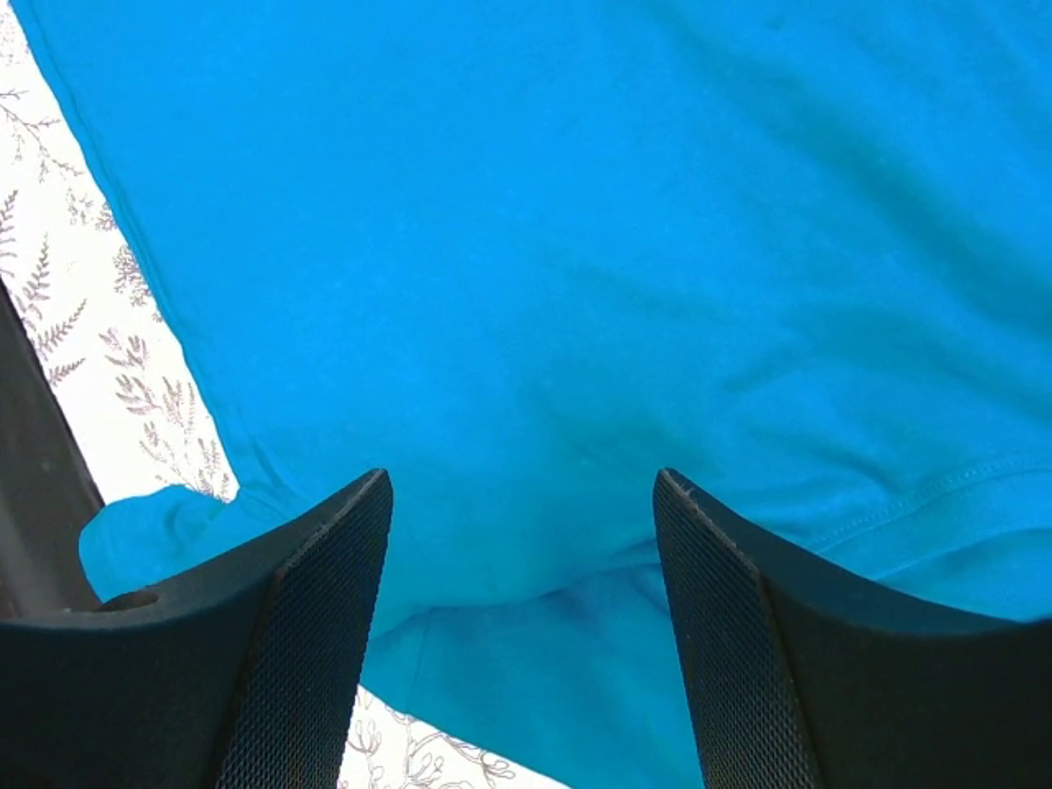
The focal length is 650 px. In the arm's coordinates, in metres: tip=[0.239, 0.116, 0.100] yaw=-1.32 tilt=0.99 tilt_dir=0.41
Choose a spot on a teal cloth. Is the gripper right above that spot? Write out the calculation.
Teal cloth: pixel (516, 255)
Where the gripper would land: (578, 479)
Gap right in the image ≈ -0.023 m
Gap up in the image ≈ 0.083 m
Image right, in the arm's axes = (cos(yaw), sin(yaw)) = (cos(-1.32), sin(-1.32)) = (0.248, -0.969)
Image up, in the arm's axes = (-sin(yaw), cos(yaw)) = (0.969, 0.248)
Move = gap right × image right + gap up × image up = -0.023 × (0.248, -0.969) + 0.083 × (0.969, 0.248) = (0.075, 0.043) m
Target = tip + move = (0.239, 0.116) + (0.075, 0.043) = (0.314, 0.159) m
Distance to move = √(0.075² + 0.043²) = 0.086 m
Lined up (within 0.02 m)? 0.086 ≥ 0.02, so no
